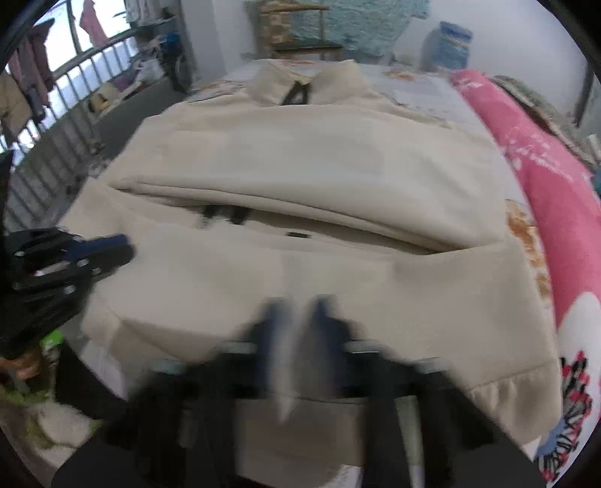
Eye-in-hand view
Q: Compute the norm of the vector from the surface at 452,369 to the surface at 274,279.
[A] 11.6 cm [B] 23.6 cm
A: [A]
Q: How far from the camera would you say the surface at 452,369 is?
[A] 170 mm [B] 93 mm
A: [B]
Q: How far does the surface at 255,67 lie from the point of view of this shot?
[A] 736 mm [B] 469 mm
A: [B]
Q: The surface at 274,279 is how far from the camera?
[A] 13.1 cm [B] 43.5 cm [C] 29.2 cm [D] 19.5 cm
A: [A]
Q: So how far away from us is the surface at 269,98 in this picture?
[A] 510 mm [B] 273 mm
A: [B]
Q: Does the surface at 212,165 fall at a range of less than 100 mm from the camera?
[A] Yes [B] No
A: [B]
